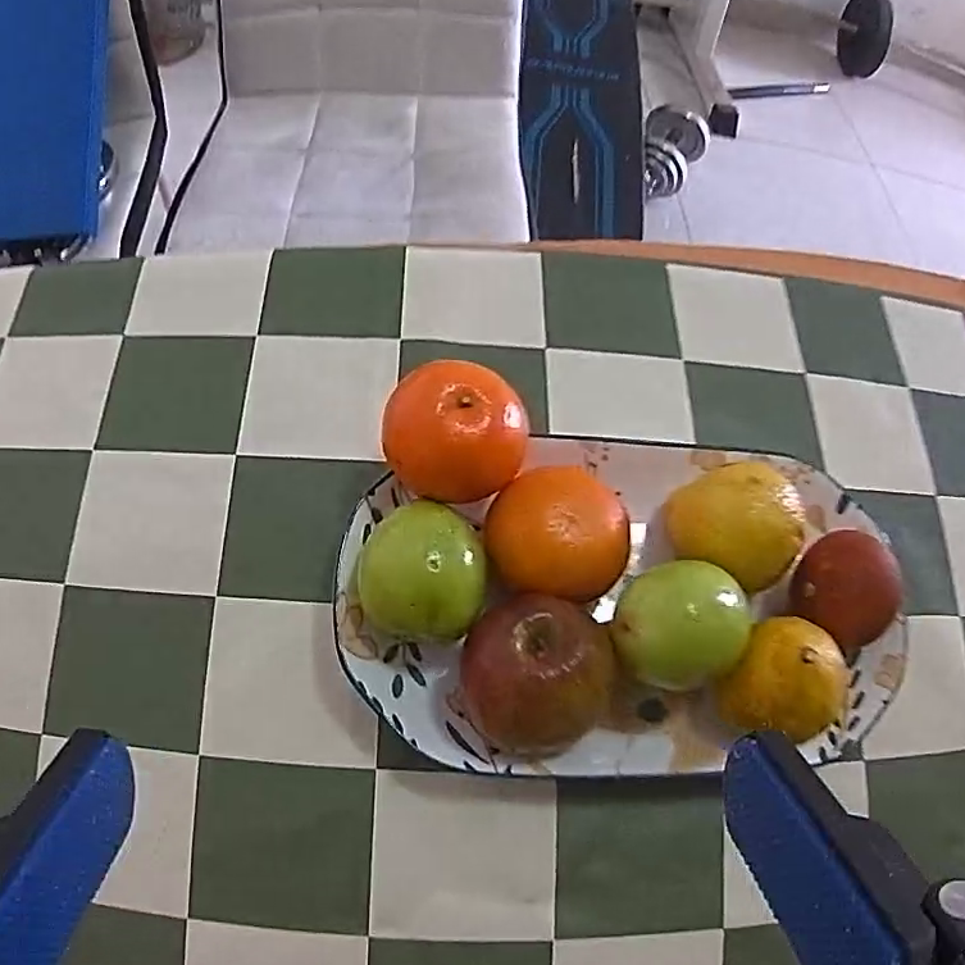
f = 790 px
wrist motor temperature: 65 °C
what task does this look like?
It looks like the gripper is about to pick up or arrange fruit on a plate.

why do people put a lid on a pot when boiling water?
The lid traps heat so the water boils faster.

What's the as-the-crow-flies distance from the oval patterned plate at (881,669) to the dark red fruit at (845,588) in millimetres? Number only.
56

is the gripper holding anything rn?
No, the jaws are open and nothing is between them.

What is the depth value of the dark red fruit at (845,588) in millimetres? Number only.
305

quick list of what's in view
fruit, patterned plate, checkered tablecloth, chair, dumbbells, blue gripper jaws

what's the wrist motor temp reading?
The wrist motor temperature is 65 °C.

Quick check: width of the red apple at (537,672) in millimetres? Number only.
61

